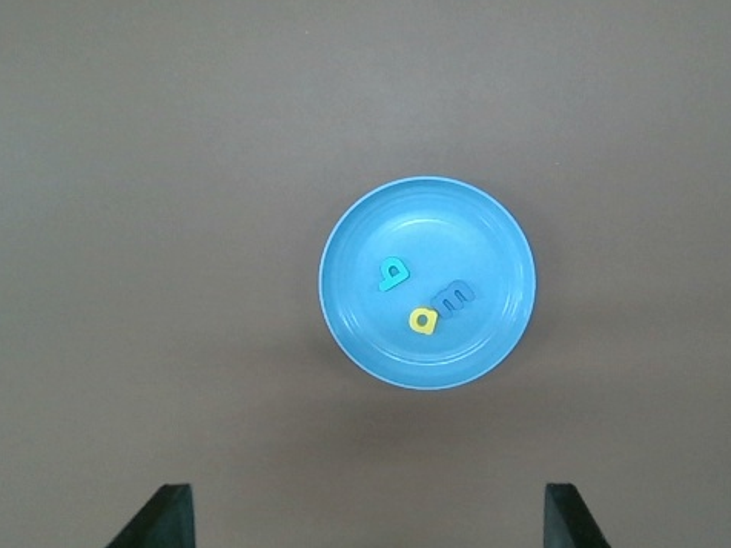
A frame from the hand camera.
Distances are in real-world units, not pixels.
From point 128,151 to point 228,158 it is 10 cm.
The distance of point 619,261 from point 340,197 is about 27 cm.
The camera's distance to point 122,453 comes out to 62 cm.
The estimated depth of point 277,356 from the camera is 59 cm.
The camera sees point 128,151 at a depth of 58 cm.
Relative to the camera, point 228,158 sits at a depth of 57 cm.
